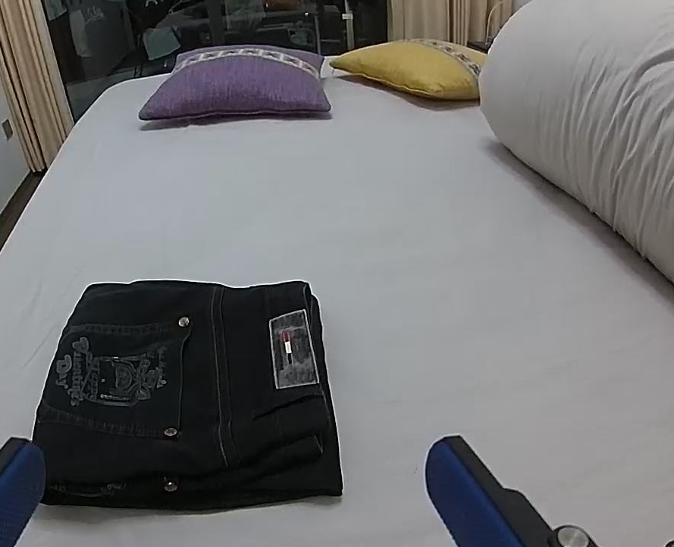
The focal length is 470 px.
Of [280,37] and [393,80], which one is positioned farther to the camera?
[280,37]

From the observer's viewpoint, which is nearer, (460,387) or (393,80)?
(460,387)

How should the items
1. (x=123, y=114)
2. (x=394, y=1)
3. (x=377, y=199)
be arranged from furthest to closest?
1. (x=394, y=1)
2. (x=123, y=114)
3. (x=377, y=199)

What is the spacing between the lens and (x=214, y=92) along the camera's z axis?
104.7 centimetres

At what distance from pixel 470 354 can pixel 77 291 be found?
530 millimetres

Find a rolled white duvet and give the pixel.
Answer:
(671, 142)

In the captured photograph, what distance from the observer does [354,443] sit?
1.456 ft

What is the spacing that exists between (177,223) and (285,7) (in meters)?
2.576

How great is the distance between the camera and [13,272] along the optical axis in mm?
609

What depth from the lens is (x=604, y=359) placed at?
1.819ft

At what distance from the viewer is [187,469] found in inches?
14.07

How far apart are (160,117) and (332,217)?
56.3 centimetres

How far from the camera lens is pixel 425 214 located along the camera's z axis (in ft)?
2.609

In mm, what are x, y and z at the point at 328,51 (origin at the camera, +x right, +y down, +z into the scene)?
(4, -1418, 2772)

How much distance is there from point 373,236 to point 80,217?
1.657 ft

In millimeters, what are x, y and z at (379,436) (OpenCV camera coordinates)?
(47, 162, 452)

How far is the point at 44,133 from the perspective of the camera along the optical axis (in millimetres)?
2194

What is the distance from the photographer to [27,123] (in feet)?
6.913
